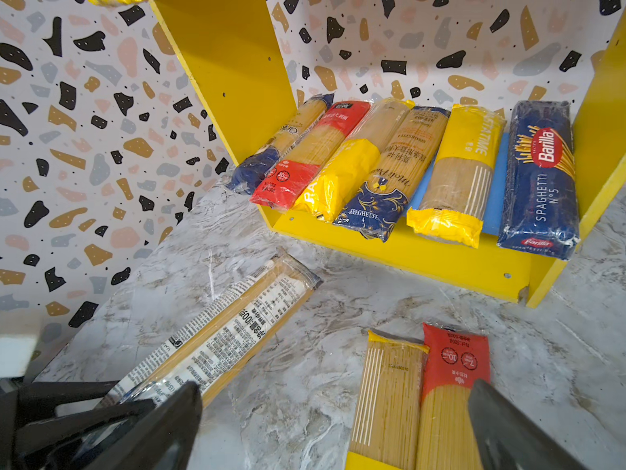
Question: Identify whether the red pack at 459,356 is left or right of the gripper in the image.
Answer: right

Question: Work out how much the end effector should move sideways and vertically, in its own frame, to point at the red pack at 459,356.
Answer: right by 16.5 cm / down by 20.2 cm

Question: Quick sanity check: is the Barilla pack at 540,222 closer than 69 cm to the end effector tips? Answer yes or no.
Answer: yes

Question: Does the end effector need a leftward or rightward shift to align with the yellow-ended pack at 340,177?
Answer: right

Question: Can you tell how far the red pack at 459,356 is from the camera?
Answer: approx. 35.7 cm

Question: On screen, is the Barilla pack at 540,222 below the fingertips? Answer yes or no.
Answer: no

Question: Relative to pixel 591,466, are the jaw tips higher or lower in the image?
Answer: higher

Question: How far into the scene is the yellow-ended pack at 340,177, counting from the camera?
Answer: approx. 38.7 cm

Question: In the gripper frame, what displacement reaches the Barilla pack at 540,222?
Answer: right by 21.2 cm / down by 2.2 cm / forward by 19.1 cm

